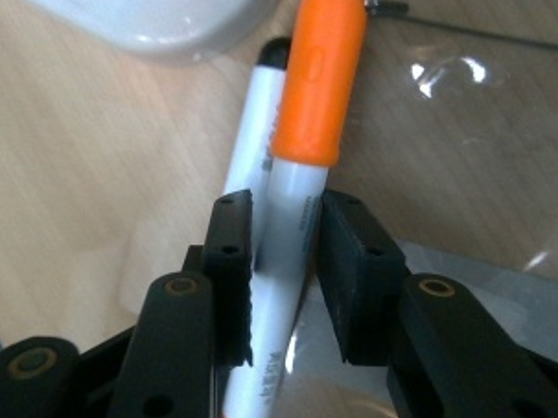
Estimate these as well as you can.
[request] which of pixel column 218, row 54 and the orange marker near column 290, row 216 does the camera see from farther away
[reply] Of pixel column 218, row 54 and the orange marker near column 290, row 216, the one with the larger depth is pixel column 218, row 54.
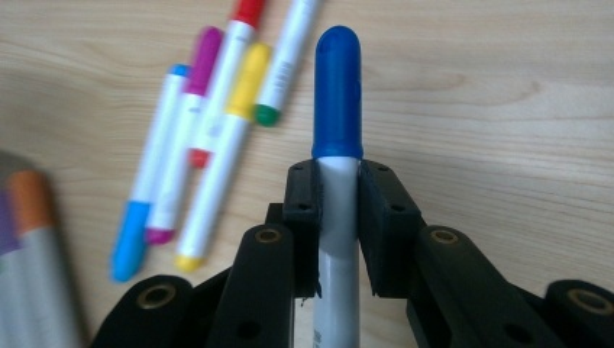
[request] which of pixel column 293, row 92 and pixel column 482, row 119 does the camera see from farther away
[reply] Of pixel column 293, row 92 and pixel column 482, row 119, the one with the larger depth is pixel column 293, row 92.
